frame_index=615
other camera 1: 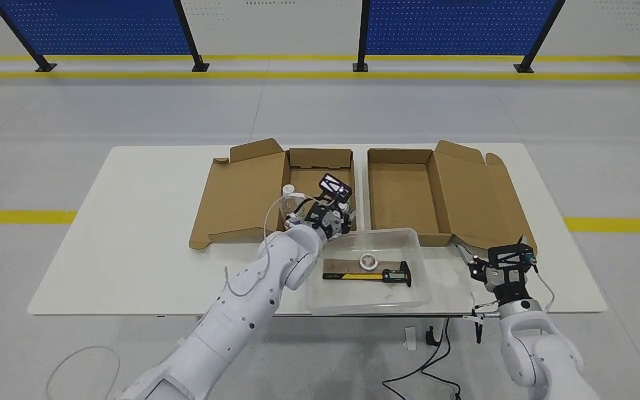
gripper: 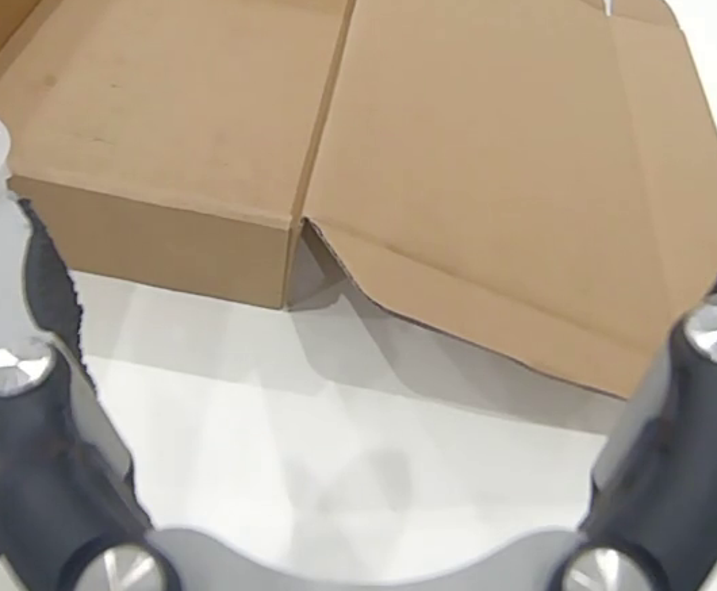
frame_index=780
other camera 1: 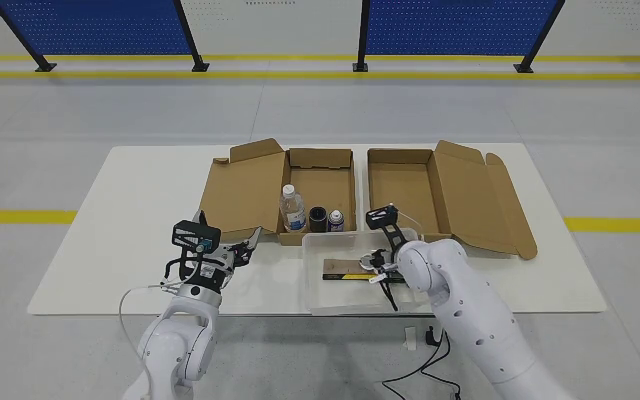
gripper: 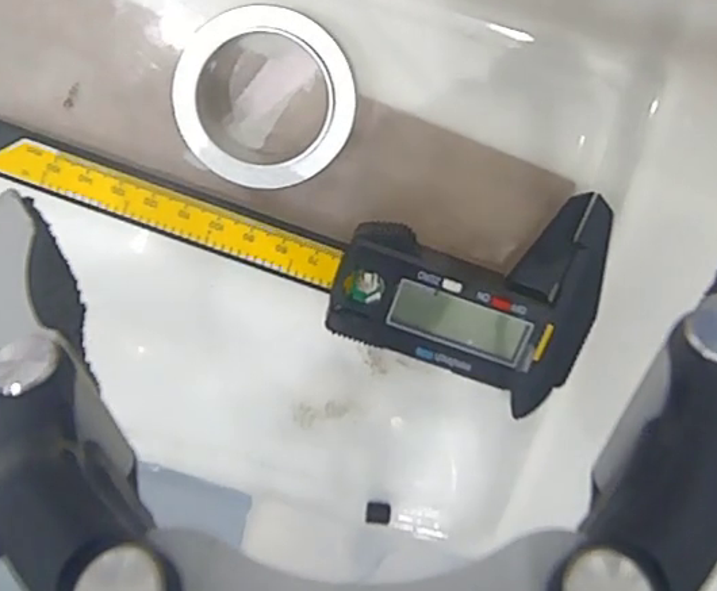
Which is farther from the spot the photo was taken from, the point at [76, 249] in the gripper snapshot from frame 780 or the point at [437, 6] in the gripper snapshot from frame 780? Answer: The point at [76, 249] in the gripper snapshot from frame 780
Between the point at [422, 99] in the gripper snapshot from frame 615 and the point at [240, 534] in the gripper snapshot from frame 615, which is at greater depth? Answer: The point at [422, 99] in the gripper snapshot from frame 615
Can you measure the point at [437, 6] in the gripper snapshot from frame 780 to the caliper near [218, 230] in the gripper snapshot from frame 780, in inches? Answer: About 3.5 inches
